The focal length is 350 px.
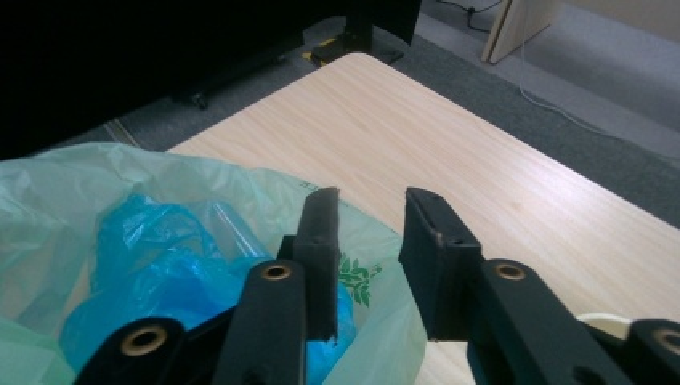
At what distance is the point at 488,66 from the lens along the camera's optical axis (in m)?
1.536

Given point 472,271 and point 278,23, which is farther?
point 278,23

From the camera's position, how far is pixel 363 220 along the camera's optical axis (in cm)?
24.2

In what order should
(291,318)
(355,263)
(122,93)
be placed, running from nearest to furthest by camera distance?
1. (291,318)
2. (355,263)
3. (122,93)

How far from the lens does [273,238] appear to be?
0.239 m

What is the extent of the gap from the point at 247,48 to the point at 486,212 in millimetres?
1180

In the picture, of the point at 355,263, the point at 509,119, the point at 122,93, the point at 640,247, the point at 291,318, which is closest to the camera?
the point at 291,318

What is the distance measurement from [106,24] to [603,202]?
1.124 meters

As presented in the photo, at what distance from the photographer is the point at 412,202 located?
0.093 m

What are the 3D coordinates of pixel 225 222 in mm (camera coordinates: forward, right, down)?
(230, -75, 19)

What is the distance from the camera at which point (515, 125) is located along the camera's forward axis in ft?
4.300

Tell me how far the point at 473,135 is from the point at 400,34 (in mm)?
1160

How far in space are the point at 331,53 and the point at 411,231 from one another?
1552mm

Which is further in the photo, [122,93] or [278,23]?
[278,23]

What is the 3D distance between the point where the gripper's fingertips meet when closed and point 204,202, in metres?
0.158

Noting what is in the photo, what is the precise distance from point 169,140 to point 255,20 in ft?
1.718

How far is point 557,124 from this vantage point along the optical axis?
1330 millimetres

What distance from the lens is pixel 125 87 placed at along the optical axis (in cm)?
104.5

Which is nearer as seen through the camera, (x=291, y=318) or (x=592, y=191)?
(x=291, y=318)

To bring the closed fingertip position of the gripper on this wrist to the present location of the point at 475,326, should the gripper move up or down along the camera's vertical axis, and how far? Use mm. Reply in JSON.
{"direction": "down", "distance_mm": 21}

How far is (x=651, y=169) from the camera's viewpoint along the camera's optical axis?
3.971 feet

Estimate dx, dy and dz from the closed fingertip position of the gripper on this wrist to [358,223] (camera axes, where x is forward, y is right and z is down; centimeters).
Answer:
(12.7, 0.4, 1.5)

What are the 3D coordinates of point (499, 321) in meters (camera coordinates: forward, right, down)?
(0.060, 0.027, 0.022)

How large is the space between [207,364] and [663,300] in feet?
1.194

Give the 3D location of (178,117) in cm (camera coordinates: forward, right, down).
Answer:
(131.7, -60.9, -28.3)

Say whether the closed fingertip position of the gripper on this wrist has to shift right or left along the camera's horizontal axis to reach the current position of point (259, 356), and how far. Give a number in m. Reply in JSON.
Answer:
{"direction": "left", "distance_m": 0.020}

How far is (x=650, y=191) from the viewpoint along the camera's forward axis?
3.772ft
